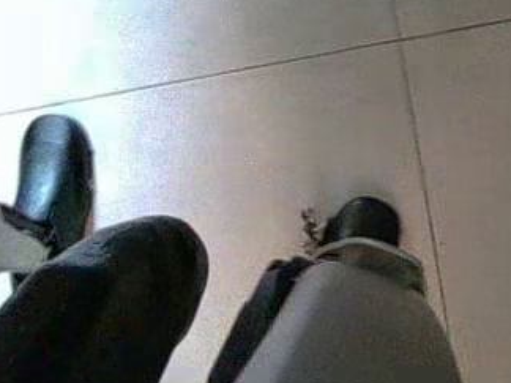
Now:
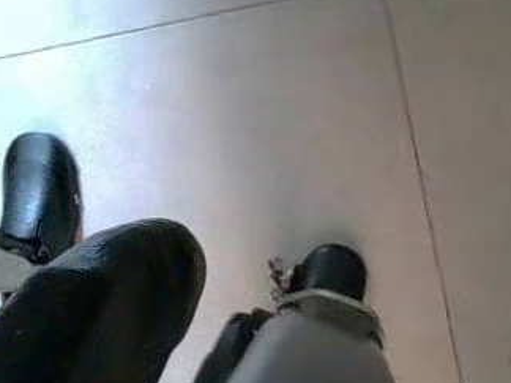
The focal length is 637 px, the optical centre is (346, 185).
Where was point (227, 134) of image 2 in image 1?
[238, 196]
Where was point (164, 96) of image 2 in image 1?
[176, 155]
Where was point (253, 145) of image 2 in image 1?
[263, 208]
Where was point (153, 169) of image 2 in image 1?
hidden
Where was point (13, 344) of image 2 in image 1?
on the gripper
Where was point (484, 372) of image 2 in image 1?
out of view
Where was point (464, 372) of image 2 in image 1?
out of view
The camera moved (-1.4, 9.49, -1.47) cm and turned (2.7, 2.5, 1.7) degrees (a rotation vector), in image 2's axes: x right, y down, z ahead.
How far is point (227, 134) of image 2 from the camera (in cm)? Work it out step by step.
Match in image 1: (238, 196)
Lens distortion: small
With the camera's turn undone = (238, 196) rotated by (-2.7, -2.5, -1.7) degrees = (210, 230)
Shift in y = 230 − 134 = 96 px
Pixels from centre = 230 − 185 = 45 px
Depth = (focal length × move down − pixels from centre × move ahead) ÷ shift = (637 × 9.49 − 45 × (-1.47)) ÷ 96 = (6045.13 − (-66.15)) ÷ 96 = 6111.28 ÷ 96 = 63.7 cm
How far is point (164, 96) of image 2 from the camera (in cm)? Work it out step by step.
Match in image 1: (176, 155)
Lens distortion: small
With the camera's turn undone = (176, 155) rotated by (-2.7, -2.5, -1.7) degrees = (146, 190)
Shift in y = 190 − 96 = 94 px
Pixels from centre = 190 − 185 = 5 px
Depth = (focal length × move down − pixels from centre × move ahead) ÷ shift = (637 × 9.49 − 5 × (-1.47)) ÷ 94 = (6045.13 − (-7.35)) ÷ 94 = 6052.48 ÷ 94 = 64.4 cm
